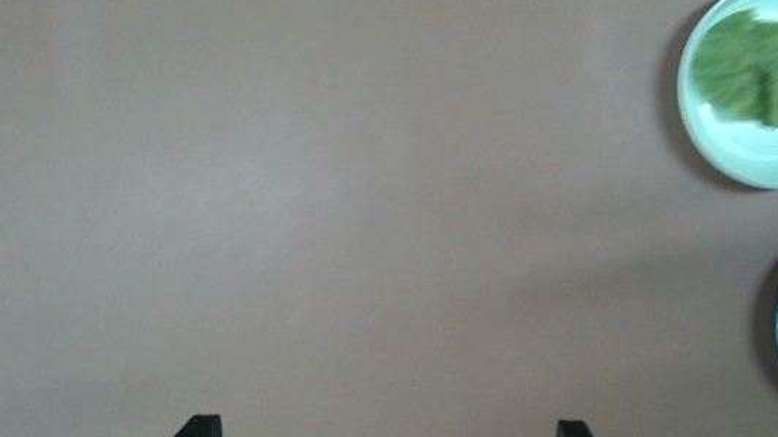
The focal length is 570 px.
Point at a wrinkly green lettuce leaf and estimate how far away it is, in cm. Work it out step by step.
Position in the image: (748, 66)
Opposite edges: (759, 21), (759, 122)
Span in pixels = 122 − 21 = 101 px
Physical span ≈ 9.6 cm
Distance = focal length × physical span / span in pixels = 570 × 9.6 / 101 = 54.2 cm
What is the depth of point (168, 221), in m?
0.578
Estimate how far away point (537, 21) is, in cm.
55.7
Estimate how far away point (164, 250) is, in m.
0.580
